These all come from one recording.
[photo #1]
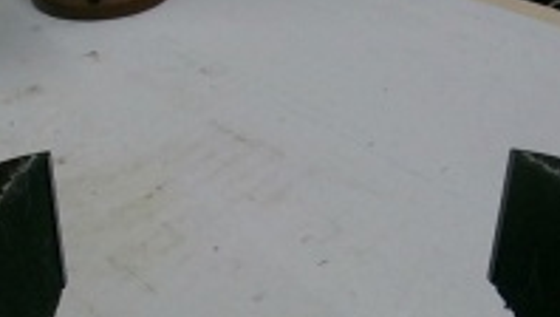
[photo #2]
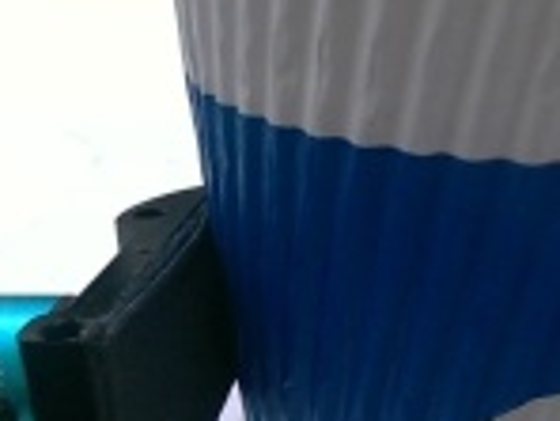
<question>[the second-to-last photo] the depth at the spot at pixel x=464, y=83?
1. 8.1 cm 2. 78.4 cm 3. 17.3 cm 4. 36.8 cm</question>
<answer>4. 36.8 cm</answer>
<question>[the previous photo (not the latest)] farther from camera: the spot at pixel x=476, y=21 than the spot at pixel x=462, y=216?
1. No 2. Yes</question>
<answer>2. Yes</answer>
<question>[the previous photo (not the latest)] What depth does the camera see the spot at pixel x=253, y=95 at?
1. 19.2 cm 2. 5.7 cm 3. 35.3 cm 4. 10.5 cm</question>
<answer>3. 35.3 cm</answer>
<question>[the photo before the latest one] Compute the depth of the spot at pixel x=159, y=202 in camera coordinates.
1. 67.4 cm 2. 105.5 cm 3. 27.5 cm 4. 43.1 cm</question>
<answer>3. 27.5 cm</answer>
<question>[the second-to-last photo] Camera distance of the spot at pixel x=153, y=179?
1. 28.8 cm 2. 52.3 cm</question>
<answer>1. 28.8 cm</answer>
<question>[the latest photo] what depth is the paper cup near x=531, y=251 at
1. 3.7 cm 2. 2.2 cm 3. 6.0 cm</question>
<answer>3. 6.0 cm</answer>
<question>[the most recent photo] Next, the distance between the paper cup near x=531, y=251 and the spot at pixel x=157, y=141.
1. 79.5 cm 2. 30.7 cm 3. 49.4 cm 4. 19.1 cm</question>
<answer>2. 30.7 cm</answer>
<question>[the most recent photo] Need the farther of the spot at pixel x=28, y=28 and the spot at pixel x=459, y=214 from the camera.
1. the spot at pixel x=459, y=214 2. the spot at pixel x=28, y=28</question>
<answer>2. the spot at pixel x=28, y=28</answer>
